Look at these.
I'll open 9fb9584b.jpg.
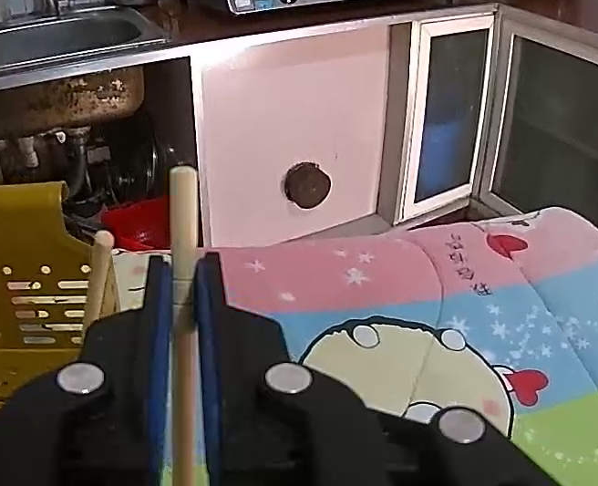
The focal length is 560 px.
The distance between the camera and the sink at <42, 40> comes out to 108.1cm.
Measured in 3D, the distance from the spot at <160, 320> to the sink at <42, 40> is 120.7cm.
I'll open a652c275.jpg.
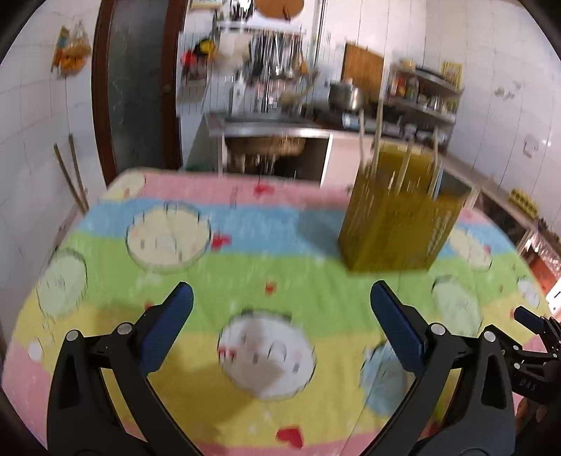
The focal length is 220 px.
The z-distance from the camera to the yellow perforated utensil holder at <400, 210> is 21.9cm.
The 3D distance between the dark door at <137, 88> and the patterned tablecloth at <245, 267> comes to 145.6cm.
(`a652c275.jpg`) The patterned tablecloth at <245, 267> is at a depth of 26.6cm.
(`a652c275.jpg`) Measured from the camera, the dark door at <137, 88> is 96.3cm away.
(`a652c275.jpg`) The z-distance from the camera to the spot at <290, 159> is 145.4cm.
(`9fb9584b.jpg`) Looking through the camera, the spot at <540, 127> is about 146.9cm away.
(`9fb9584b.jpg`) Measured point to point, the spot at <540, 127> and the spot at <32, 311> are 148.4cm apart.
